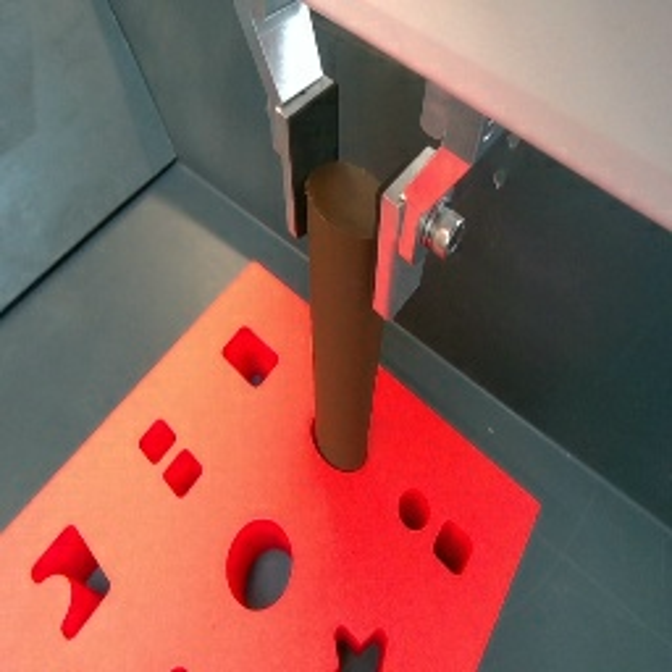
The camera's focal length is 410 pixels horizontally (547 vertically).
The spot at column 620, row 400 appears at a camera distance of 10.3 in.
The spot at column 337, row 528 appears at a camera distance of 9.0 in.
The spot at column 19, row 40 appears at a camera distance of 14.6 in.
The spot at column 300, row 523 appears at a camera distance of 9.1 in.
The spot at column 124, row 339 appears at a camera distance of 13.5 in.
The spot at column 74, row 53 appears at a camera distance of 15.5 in.
